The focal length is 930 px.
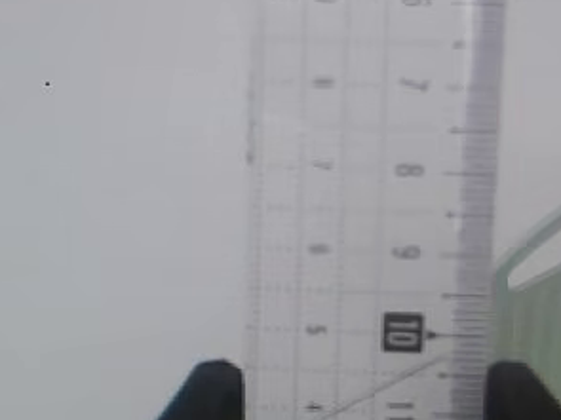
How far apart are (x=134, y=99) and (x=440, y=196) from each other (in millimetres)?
403

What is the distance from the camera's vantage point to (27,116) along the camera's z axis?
1.597ft

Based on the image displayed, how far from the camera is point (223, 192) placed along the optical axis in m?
0.445

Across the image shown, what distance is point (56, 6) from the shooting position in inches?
22.32

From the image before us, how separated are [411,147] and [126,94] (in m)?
0.408

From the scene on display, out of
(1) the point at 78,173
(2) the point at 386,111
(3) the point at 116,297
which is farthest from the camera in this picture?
(1) the point at 78,173

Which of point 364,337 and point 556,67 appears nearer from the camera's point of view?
point 364,337

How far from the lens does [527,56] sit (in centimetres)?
53.4

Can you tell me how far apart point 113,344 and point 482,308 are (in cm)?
28.2

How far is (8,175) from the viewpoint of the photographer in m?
0.453

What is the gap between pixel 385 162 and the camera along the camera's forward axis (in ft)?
0.365

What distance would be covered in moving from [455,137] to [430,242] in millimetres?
13

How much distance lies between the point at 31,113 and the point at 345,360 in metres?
0.403

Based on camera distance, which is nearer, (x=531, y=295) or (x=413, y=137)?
(x=413, y=137)

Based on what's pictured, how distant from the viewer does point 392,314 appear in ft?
0.374

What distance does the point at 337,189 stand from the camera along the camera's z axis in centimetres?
11.3

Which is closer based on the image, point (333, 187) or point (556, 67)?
point (333, 187)

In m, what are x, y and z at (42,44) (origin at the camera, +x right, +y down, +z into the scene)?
(-0.133, -0.093, 0.537)

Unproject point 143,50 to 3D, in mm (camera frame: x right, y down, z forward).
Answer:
(-77, -90, 534)

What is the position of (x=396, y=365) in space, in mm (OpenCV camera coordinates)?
(14, 19, 115)

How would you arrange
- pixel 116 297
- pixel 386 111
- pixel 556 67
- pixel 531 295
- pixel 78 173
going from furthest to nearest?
pixel 556 67, pixel 78 173, pixel 116 297, pixel 531 295, pixel 386 111

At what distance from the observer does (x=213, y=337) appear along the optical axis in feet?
1.246

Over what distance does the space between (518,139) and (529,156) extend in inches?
0.57
